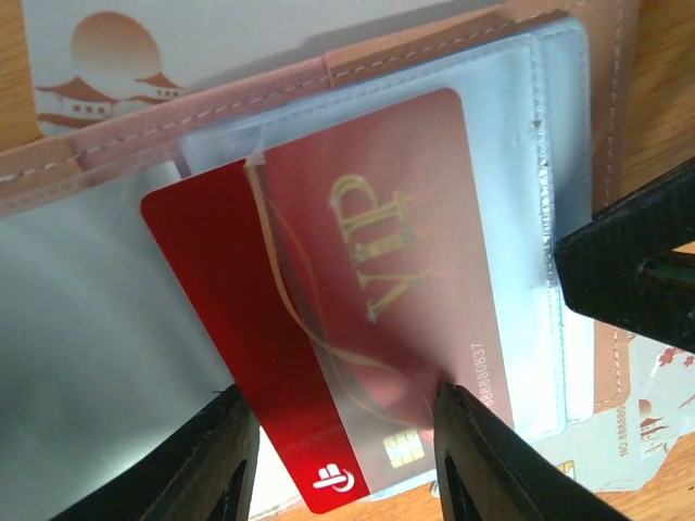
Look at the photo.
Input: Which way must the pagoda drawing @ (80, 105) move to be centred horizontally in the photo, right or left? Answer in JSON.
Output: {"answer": "right"}
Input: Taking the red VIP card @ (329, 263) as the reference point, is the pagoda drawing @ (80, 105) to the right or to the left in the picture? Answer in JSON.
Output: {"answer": "left"}
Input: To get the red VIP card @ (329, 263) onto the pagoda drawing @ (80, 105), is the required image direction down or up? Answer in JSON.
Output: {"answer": "up"}
